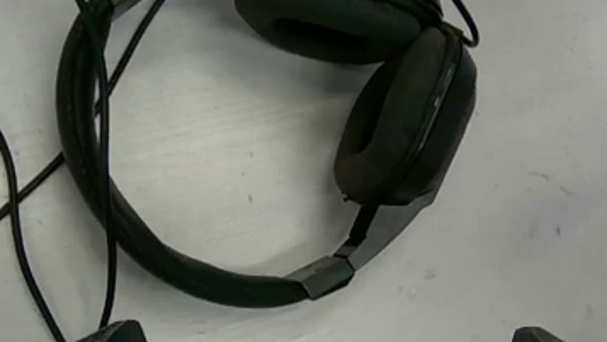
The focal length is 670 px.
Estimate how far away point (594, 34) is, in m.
0.434
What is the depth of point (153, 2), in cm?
30.4
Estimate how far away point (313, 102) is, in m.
0.340
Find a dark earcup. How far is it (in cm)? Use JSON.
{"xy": [414, 109], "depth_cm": 28.6}
